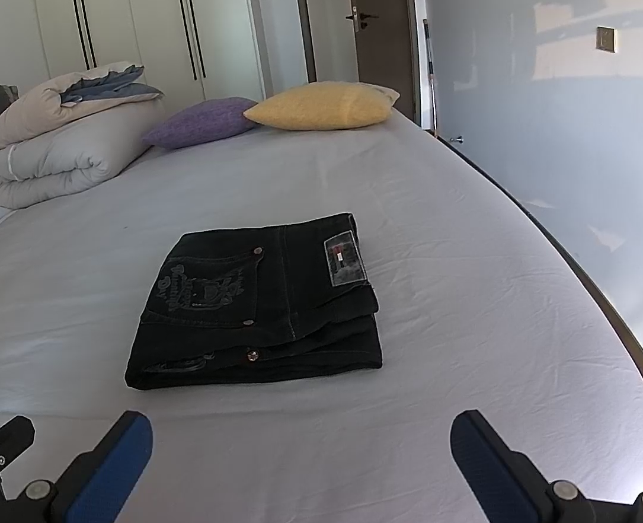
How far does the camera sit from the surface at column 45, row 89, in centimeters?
Approx. 83.4 cm.

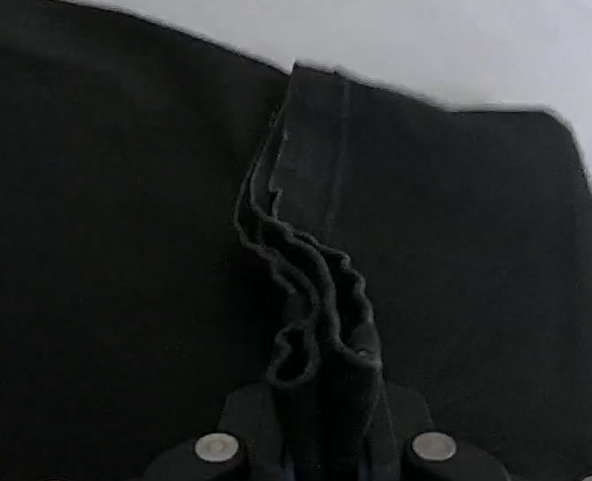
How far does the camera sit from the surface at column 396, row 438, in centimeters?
Approx. 8.3 cm.

